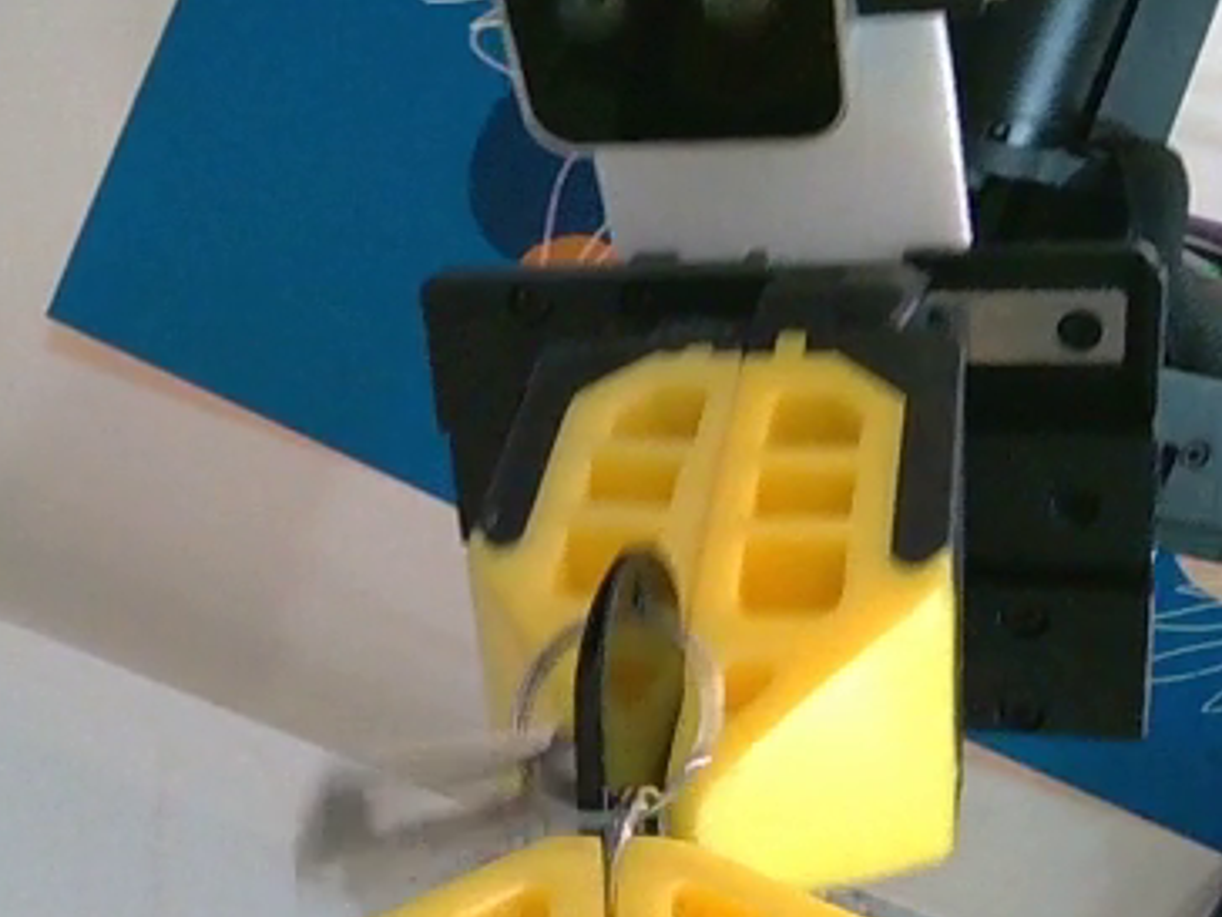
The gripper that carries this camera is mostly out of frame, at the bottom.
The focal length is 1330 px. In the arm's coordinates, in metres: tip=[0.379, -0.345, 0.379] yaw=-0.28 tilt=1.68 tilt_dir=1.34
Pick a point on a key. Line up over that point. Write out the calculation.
Key: at (636, 666)
Where the gripper would land: below the image
Offset right in the image ≈ 0.002 m
Offset up in the image ≈ 0.035 m
Image right, in the arm's axes = (cos(yaw), sin(yaw)) = (cos(-0.28), sin(-0.28)) = (0.961, -0.276)
Image up, in the arm's axes = (-sin(yaw), cos(yaw)) = (0.276, 0.961)
Move = offset right · image right + offset up · image up = 0.002 · (0.961, -0.276) + 0.035 · (0.276, 0.961) = (0.012, 0.033) m
Goal = tip + move = (0.379, -0.345) + (0.012, 0.033) = (0.391, -0.312) m
Length of the move = √(0.012² + 0.033²) = 0.035 m
Lined up before the move (within 0.02 m)? 0.035 ≥ 0.02, so no
